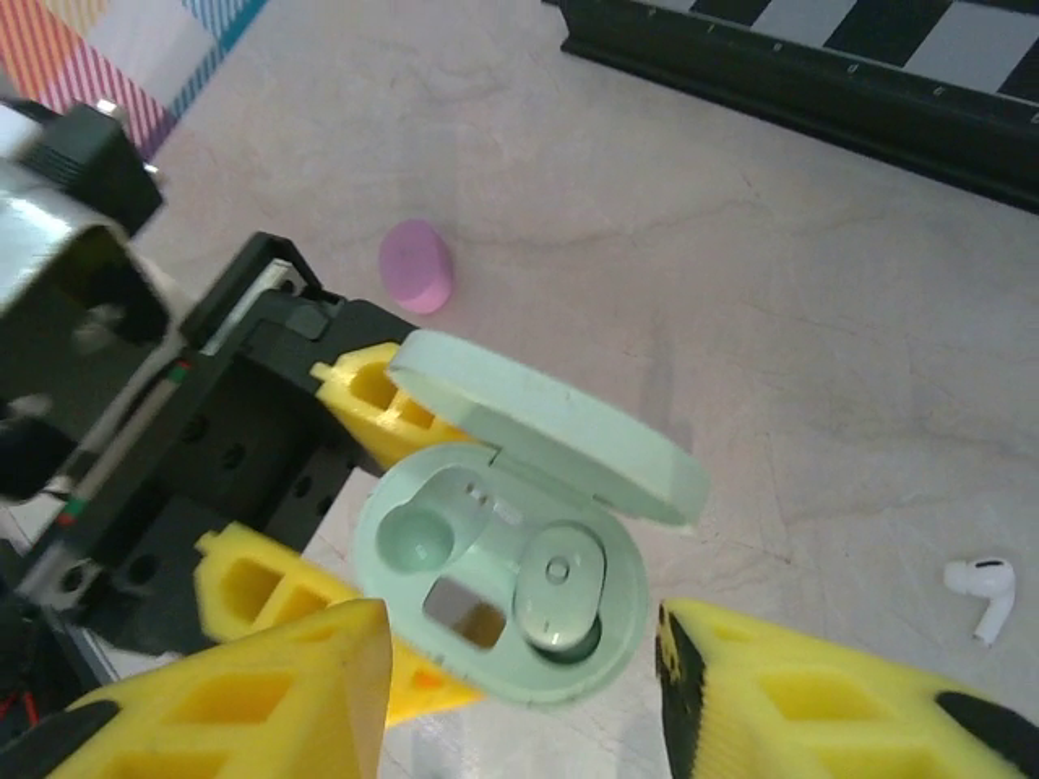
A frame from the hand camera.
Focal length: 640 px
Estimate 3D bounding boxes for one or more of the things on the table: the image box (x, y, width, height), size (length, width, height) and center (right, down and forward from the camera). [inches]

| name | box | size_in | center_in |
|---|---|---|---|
| pink oval object | [378, 219, 75, 96] | [2.2, 1.7, 1.0] | [-2.4, -2.9, 15.6] |

